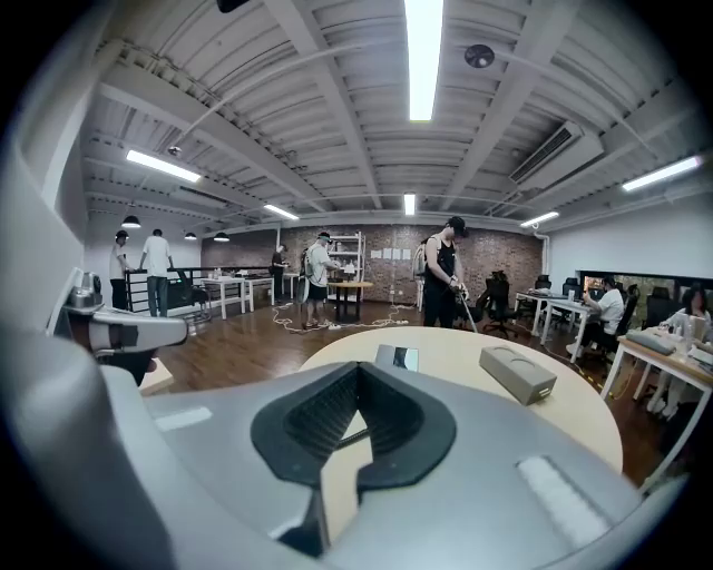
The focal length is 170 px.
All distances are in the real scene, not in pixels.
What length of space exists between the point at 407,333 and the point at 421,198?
13.080 feet

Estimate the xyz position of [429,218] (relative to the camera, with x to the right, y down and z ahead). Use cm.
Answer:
(189.2, -166.4, 430.6)

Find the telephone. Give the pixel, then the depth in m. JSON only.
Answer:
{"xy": [399, 359], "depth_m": 0.433}

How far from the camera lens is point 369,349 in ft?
2.143

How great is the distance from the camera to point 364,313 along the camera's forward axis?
368.6 cm

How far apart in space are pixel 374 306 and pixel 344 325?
5.108 ft

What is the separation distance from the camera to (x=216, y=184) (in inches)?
110.90

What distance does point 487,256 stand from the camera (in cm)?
396.3

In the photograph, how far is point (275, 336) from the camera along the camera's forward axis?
2.238 m

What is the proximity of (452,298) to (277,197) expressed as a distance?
4785 mm

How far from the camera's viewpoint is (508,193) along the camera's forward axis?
107.04 inches

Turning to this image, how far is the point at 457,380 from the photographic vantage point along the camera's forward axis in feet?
1.432

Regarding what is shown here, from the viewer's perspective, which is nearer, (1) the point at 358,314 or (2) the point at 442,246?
(2) the point at 442,246

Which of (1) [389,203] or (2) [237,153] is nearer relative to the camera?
(2) [237,153]

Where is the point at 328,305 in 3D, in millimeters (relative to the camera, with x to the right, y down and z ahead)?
(-847, 690, 4234)

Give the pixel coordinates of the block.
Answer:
(516, 373)

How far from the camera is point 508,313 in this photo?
215.5 cm

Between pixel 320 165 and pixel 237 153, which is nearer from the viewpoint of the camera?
pixel 237 153

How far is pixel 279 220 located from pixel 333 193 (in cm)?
227.9
